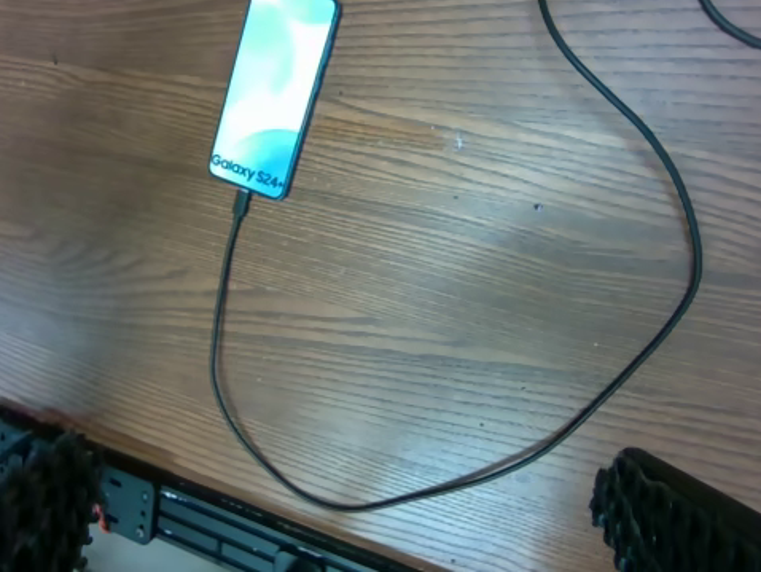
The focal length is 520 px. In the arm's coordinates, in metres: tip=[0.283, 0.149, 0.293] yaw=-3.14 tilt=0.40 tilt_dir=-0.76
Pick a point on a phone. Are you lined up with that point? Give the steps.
Phone: at (290, 27)
Going straight down, the gripper lands at: (483, 268)
Error right in the image ≈ -0.152 m
Error up in the image ≈ 0.180 m
Image right, in the arm's axes = (cos(yaw), sin(yaw)) = (cos(-3.14), sin(-3.14)) = (-1.000, -0.002)
Image up, in the arm's axes = (-sin(yaw), cos(yaw)) = (0.002, -1.000)
Move = error right * image right + error up * image up = -0.152 * (-1.000, -0.002) + 0.180 * (0.002, -1.000) = (0.152, -0.180) m
Target = tip + move = (0.283, 0.149) + (0.152, -0.180) = (0.435, -0.031) m
Distance to move = sqrt(0.152^2 + (-0.180)^2) = 0.236 m
Lined up (within 0.02 m)? 0.236 >= 0.02, so no
